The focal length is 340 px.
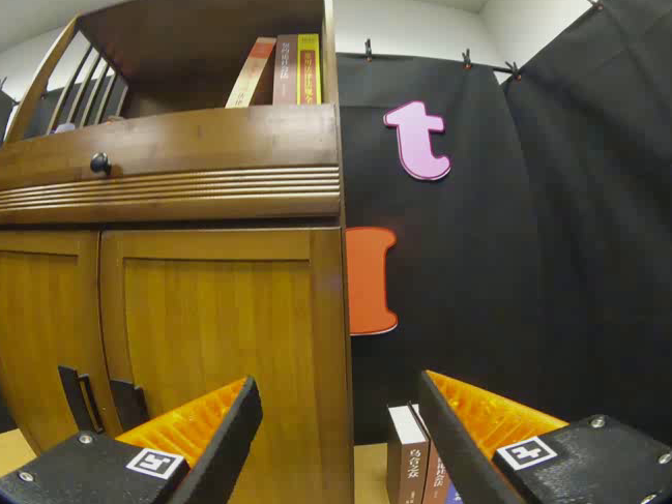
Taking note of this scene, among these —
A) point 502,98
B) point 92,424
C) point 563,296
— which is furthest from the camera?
point 502,98

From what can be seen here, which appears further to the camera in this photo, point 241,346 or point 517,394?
point 517,394

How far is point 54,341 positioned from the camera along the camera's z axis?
307mm

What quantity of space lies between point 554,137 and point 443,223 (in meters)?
0.541

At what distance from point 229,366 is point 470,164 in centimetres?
94.7

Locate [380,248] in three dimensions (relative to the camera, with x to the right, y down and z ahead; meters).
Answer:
(0.121, -0.008, 0.894)

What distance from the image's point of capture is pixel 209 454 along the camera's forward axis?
0.078 m

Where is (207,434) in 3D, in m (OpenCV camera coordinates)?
(-0.043, 0.073, 0.093)

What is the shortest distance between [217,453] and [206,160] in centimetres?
34.9

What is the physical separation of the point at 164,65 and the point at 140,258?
2.487 feet

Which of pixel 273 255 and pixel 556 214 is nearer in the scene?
pixel 273 255

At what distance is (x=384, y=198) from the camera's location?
922 mm

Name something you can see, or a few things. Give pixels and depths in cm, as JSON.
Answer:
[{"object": "dark knob", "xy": [100, 162], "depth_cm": 31.0}]

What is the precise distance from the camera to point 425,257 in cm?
90.5

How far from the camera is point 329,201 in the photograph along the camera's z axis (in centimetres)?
35.9

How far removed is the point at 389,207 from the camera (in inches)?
36.16

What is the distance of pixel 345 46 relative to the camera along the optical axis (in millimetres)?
1048

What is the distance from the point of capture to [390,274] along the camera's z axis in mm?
892
